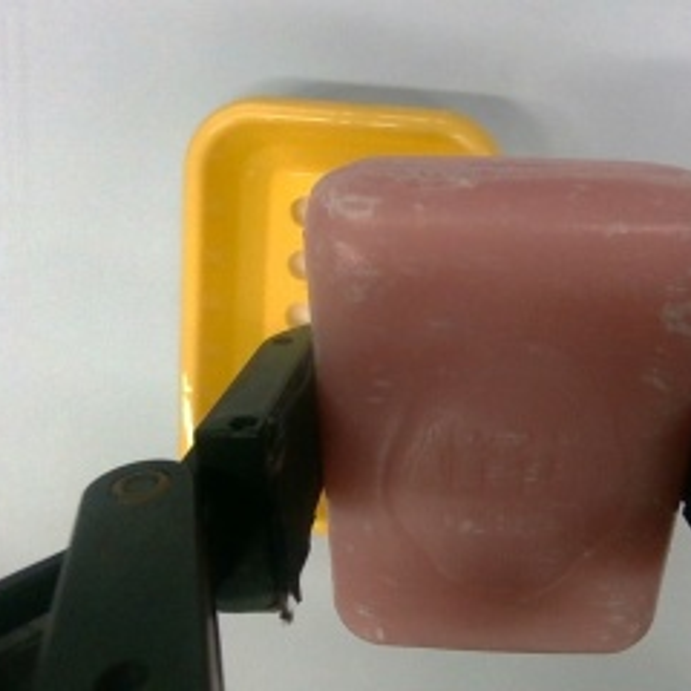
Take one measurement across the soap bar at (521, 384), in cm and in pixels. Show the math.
True span ≈ 6.9 cm
Opposite edges: (521, 159), (521, 649)
Apparent span = 649 − 159 = 490 px
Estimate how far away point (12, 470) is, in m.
0.240
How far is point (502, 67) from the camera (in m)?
0.201
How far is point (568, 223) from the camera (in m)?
0.073
